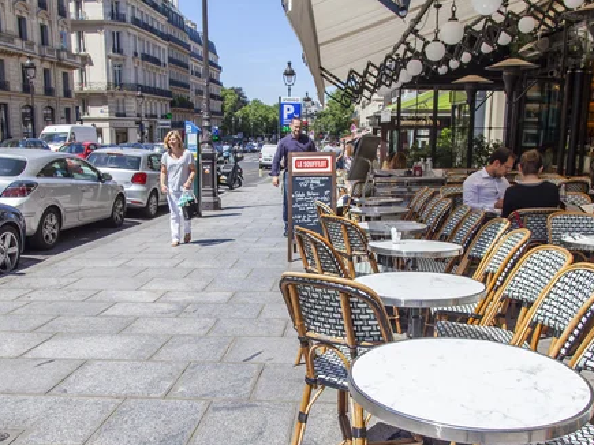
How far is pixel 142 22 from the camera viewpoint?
68588 millimetres

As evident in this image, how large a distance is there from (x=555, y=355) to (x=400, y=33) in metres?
10.0

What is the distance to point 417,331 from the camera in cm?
308

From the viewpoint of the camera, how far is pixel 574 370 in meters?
1.89

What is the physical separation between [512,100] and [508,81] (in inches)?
52.0

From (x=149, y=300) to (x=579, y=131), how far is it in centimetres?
875

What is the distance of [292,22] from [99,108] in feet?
207

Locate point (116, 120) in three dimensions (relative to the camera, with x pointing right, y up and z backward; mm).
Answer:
(-19621, 11068, -62634)

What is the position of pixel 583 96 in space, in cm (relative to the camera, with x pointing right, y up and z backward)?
(538, 237, -1043)

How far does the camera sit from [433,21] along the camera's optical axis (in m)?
11.6

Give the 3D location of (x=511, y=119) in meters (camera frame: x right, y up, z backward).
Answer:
(4.33, 2.08, -11.27)

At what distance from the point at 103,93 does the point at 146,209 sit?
5492 cm

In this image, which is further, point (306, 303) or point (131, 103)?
point (131, 103)

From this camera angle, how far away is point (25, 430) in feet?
9.87

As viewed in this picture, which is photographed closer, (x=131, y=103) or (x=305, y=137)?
(x=305, y=137)

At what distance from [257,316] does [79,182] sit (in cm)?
551

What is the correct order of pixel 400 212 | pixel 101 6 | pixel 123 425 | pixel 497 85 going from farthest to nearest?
pixel 101 6 > pixel 497 85 > pixel 400 212 > pixel 123 425

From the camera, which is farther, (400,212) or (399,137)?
(399,137)

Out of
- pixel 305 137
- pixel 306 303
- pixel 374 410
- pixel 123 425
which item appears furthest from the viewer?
pixel 305 137

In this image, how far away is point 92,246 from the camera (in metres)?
8.64

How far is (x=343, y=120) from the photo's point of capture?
61.5 metres

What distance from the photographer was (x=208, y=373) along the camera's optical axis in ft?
12.2

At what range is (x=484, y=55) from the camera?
423 inches
